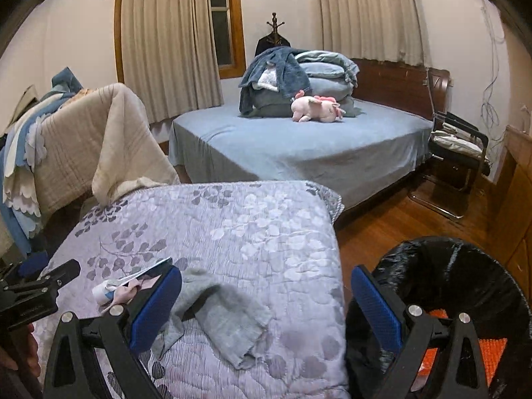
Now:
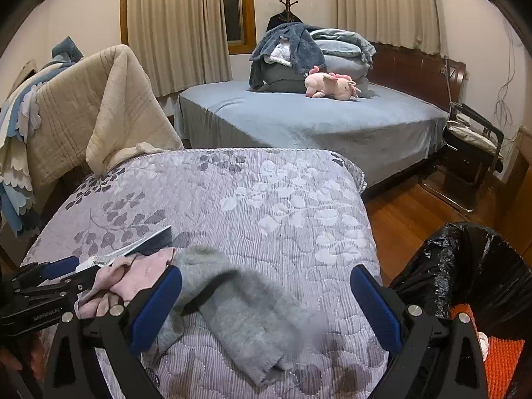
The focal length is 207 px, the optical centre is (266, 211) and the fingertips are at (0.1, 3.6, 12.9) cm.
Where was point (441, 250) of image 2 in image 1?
[392, 265]
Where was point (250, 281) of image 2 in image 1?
[228, 292]
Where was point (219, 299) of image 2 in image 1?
[208, 307]
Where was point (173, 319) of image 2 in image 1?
[175, 323]
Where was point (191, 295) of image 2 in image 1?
[188, 303]
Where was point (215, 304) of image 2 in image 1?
[206, 310]
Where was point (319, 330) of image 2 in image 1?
[284, 330]
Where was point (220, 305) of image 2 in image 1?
[209, 311]
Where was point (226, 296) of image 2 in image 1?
[213, 304]
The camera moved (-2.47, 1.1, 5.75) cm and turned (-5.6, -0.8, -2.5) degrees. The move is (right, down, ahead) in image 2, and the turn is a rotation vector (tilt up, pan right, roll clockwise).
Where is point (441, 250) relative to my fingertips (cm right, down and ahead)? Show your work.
Match in image 1: (392, 265)
Lens distortion: too large to triangulate
Depth ≈ 14.2 cm
Right of the camera ≈ 16.9 cm
Down from the camera ≈ 3.8 cm
Offset = (right, down, depth) - fingertips = (16.9, 3.8, 14.2) - (0.1, 3.6, 12.9) = (16.8, 0.2, 1.3) cm
Between the fingers? no
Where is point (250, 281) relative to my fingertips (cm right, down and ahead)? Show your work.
Match in image 1: (228, 292)
Lens distortion: too large to triangulate
Depth ≈ 12.8 cm
Right of the camera ≈ -1.0 cm
Down from the camera ≈ 4.6 cm
Offset = (right, down, depth) - fingertips = (-1.0, 4.6, 12.8) - (0.1, 3.6, 12.9) = (-1.1, 1.0, -0.1) cm
Between the fingers? yes
